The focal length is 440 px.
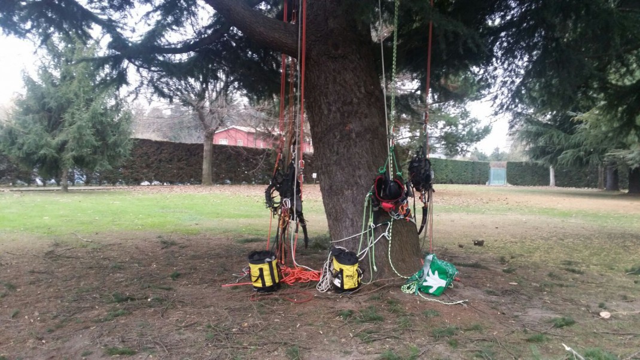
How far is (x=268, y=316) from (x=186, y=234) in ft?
15.7

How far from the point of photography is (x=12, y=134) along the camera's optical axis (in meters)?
16.1

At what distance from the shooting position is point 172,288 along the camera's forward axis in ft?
15.4

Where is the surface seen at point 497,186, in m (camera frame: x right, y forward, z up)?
(15.33, 37.66, -0.54)

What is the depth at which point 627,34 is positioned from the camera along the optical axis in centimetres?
477

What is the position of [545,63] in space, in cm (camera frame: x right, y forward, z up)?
(265, 513, 137)

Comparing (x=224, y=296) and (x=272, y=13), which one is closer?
(x=224, y=296)

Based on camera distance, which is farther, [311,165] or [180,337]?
[311,165]

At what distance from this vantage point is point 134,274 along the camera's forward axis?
5.23 metres

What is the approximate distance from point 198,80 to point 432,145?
1449 centimetres

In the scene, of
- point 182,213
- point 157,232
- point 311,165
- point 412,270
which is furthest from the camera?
point 311,165

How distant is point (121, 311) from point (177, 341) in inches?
35.9

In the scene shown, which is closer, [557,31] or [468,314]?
[468,314]

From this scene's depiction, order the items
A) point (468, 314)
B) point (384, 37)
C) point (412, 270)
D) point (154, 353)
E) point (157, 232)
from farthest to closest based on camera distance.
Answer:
point (157, 232) > point (384, 37) > point (412, 270) > point (468, 314) > point (154, 353)

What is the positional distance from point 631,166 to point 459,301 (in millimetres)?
20613

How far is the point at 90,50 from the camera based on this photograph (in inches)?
381

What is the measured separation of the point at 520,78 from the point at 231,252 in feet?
15.5

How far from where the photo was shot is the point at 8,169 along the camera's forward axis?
60.1ft

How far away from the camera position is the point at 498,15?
5277 millimetres

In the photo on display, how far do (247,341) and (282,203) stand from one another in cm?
171

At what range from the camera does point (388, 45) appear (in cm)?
579

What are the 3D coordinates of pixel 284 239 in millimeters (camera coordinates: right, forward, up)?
(-424, 5207, -709)

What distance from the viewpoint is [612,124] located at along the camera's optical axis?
320 inches
